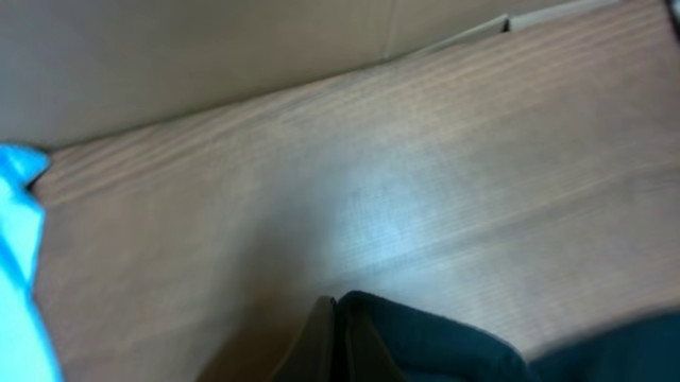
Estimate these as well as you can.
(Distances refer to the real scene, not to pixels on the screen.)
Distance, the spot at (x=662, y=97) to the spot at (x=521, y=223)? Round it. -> 18 cm
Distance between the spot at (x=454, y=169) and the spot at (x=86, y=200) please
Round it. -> 30 cm
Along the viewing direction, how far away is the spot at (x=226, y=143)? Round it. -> 29 cm
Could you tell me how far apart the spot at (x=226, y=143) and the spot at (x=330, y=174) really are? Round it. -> 9 cm
